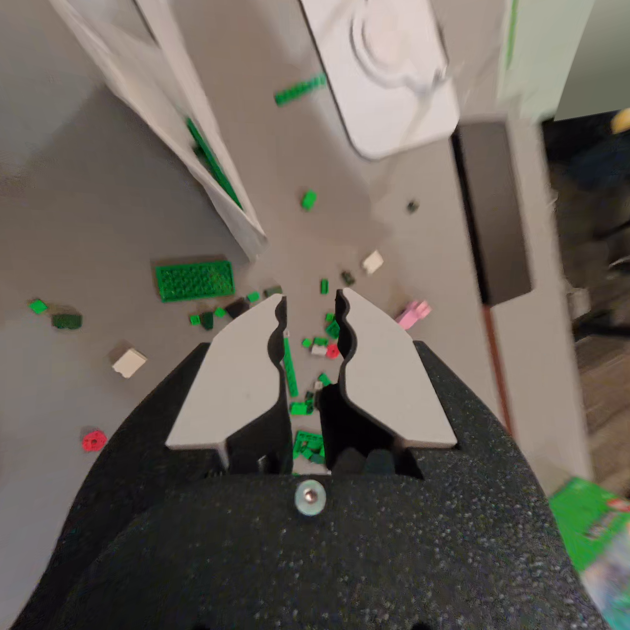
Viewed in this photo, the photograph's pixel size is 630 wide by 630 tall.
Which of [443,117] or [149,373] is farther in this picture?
[443,117]

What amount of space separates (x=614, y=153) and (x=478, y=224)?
171.5cm

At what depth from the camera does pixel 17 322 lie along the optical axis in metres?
0.208

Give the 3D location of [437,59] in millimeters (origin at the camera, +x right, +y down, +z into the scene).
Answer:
(152, -317, 329)

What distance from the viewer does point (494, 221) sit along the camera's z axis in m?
0.375

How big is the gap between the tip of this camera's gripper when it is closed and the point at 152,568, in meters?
0.116

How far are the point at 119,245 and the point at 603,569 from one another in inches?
27.05

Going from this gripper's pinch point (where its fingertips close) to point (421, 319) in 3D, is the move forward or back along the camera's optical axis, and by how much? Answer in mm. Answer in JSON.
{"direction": "forward", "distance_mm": 195}

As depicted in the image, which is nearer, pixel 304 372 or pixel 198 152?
pixel 198 152

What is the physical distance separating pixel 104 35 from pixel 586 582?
0.671 meters

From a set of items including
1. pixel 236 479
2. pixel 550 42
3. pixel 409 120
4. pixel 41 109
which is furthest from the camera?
pixel 409 120

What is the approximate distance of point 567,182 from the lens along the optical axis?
151.8 centimetres

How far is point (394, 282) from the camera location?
1.065 ft

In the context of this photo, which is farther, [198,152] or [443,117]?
[443,117]

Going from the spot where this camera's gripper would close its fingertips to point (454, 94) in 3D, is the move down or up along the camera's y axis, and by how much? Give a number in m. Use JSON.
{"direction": "up", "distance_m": 0.280}

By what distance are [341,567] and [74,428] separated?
28.0 centimetres

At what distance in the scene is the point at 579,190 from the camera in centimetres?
155.1

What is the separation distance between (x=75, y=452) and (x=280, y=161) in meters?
0.325

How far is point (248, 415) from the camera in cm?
6.9

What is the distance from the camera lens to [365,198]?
308 mm

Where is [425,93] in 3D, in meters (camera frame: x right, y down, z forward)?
(0.136, -0.273, 0.326)

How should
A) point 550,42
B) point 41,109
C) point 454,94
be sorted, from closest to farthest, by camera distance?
point 550,42 < point 41,109 < point 454,94

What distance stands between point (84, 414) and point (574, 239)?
2.240 m

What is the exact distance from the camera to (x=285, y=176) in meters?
0.276

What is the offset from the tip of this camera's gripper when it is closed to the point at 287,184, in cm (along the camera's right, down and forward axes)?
(-2.7, -12.7, 13.3)

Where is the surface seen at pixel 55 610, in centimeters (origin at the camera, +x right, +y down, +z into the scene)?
(-4.0, 4.5, 4.1)

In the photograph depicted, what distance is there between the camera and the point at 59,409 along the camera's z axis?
0.219m
